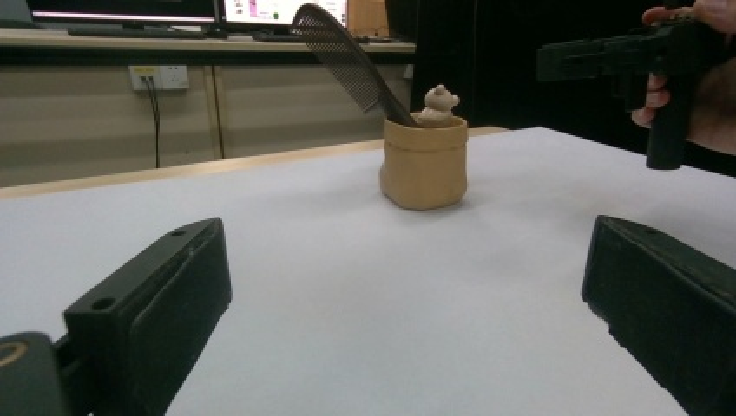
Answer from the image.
The photo places the spot at x=356, y=392 at a depth of 17.6 centimeters.
A straight line from the pot at x=424, y=162 to the spot at x=304, y=80 would be 135.5 centimeters long.
The spot at x=304, y=80 sits deeper in the scene than the spot at x=509, y=234, by 123.2 centimeters.
From the viewpoint of this photo, the pot at x=424, y=162 is 32.6 centimeters away.
